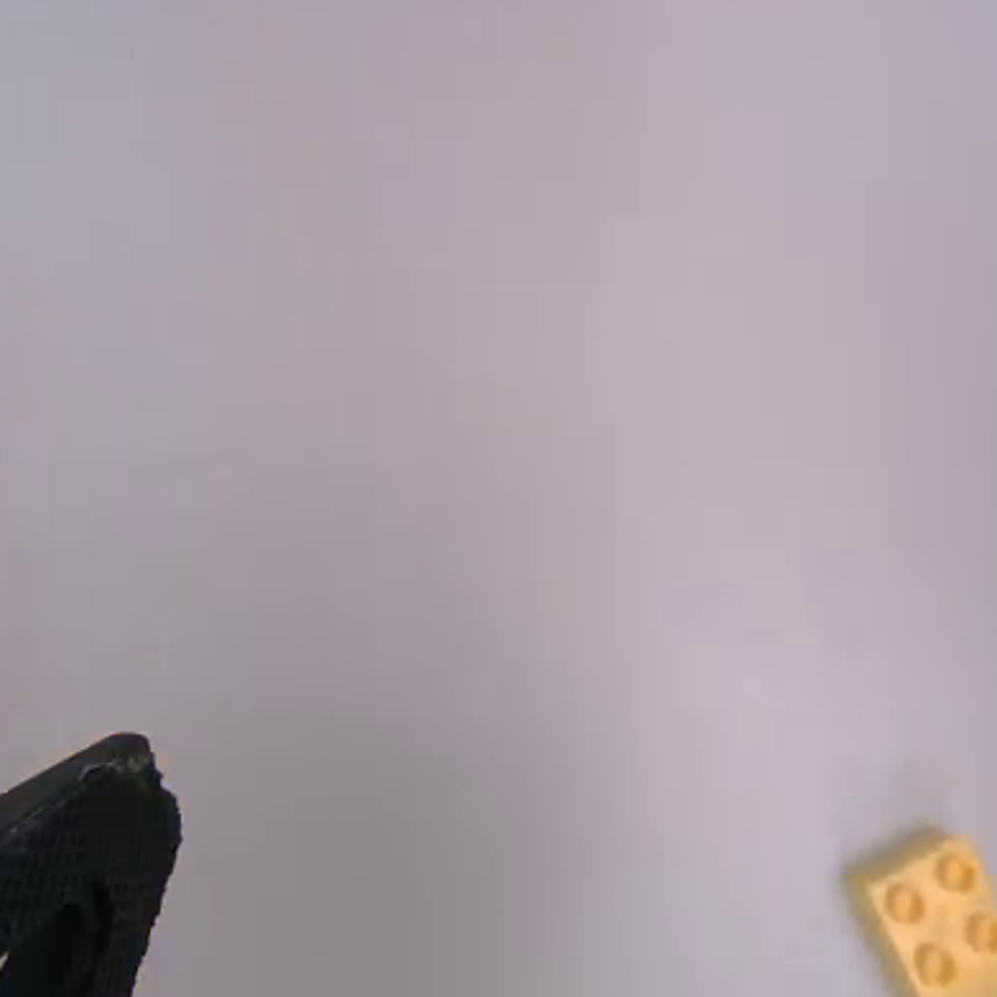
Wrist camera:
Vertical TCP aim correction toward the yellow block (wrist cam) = down
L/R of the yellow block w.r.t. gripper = right
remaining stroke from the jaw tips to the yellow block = 0.10 m
